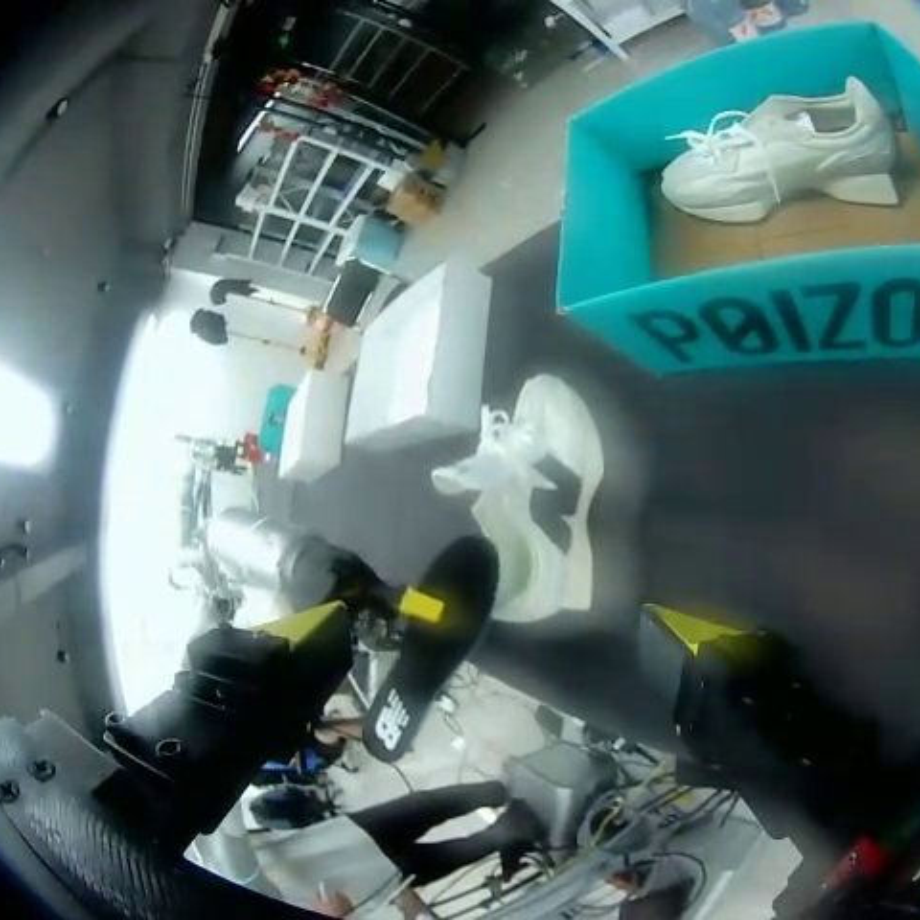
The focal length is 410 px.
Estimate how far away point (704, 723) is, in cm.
6.4
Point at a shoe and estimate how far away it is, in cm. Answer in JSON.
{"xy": [535, 470], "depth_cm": 42.8}
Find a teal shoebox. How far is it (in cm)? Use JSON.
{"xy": [790, 298], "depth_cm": 19.9}
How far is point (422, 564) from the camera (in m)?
0.73
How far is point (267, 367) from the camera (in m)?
3.98
